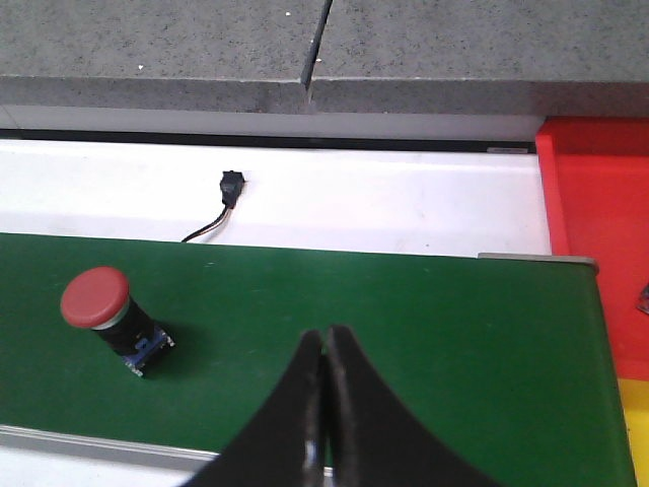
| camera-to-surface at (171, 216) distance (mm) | 501 |
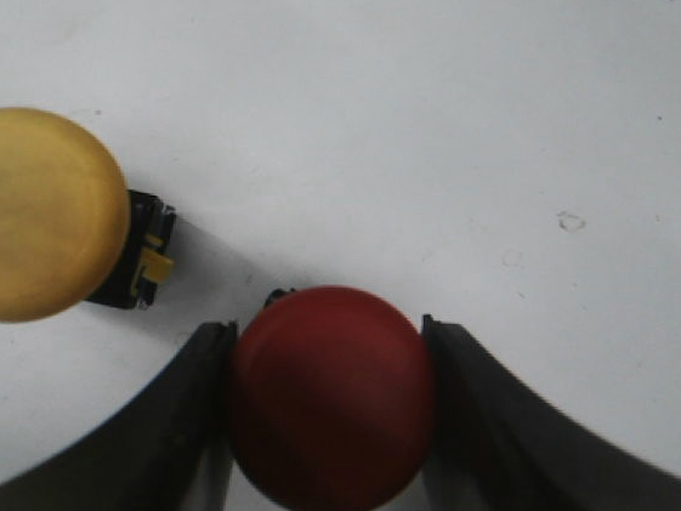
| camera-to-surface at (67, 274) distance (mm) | 103 |
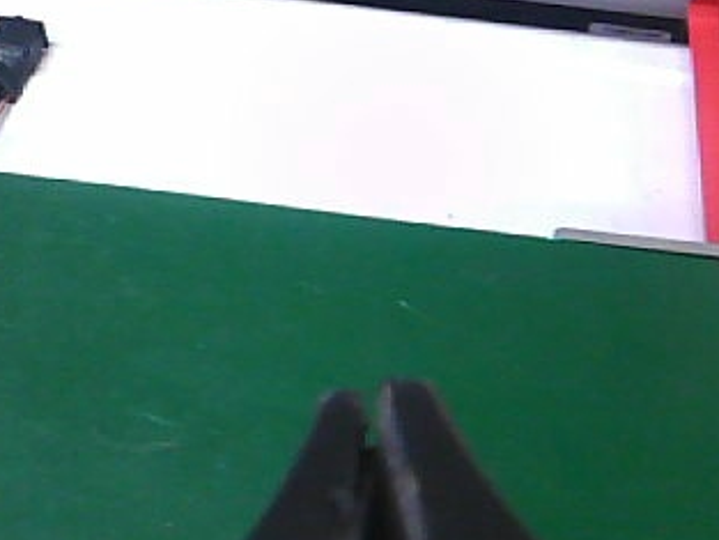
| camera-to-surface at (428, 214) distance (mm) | 462 |
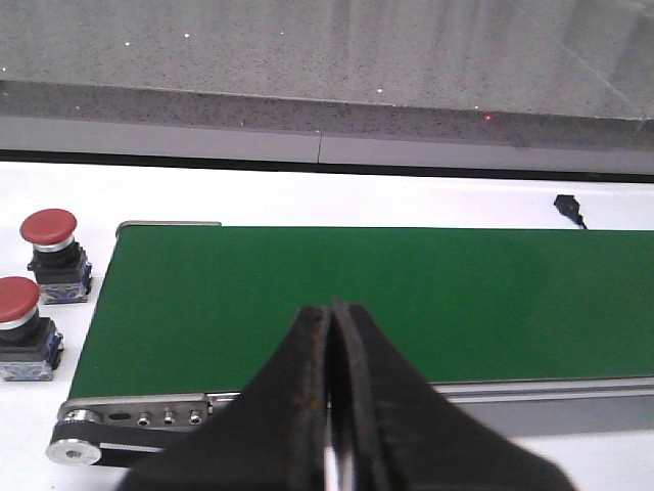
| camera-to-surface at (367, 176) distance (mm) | 608 |
